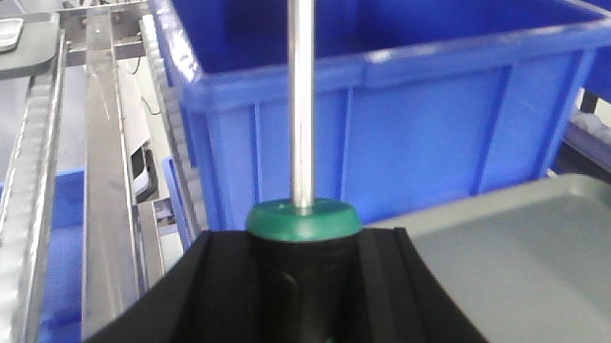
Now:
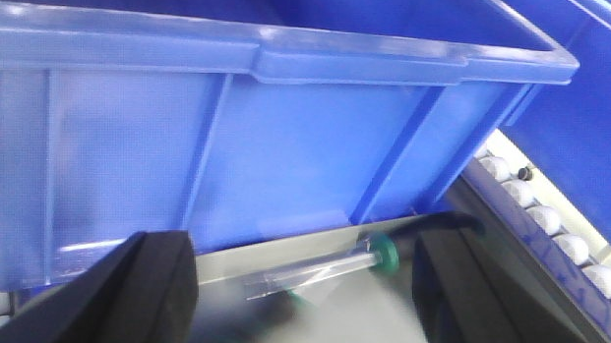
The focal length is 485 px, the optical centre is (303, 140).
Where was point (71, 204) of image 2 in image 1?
[271, 193]
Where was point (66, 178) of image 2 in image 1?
[267, 174]
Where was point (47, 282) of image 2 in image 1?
hidden
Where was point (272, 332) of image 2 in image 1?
hidden
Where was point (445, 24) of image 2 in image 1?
[517, 22]
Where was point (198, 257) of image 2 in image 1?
hidden
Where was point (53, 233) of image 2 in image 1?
hidden
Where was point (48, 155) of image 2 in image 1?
[256, 159]
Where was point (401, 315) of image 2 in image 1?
[529, 257]
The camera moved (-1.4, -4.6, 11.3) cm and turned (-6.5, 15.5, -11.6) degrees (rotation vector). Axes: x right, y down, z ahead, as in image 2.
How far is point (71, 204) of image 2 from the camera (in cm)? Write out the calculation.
Same point in image 1: (271, 193)
Lens distortion: small
Corrected for the turn = (271, 193) rotated by (6.5, -15.5, 11.6) degrees = (130, 118)
Parallax in y = 118 − 204 = -86 px
Pixels from centre = 118 − 140 = -22 px
Depth = (focal length × move down − pixels from centre × move ahead) / parallax = (485 × (-4.6) − (-22) × 11.3) / (-86) = (-2231 − (-248.6)) / (-86) = -1982.4 / (-86) = 23.1 cm
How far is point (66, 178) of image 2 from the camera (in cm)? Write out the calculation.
Same point in image 1: (267, 174)
Lens distortion: small
Corrected for the turn = (267, 174) rotated by (6.5, -15.5, 11.6) degrees = (129, 97)
Parallax in y = 97 − 178 = -81 px
Pixels from centre = 97 − 140 = -43 px
Depth = (focal length × move down − pixels from centre × move ahead) / parallax = (485 × (-4.6) − (-43) × 11.3) / (-81) = (-2231 − (-485.9)) / (-81) = -1745.1 / (-81) = 21.5 cm
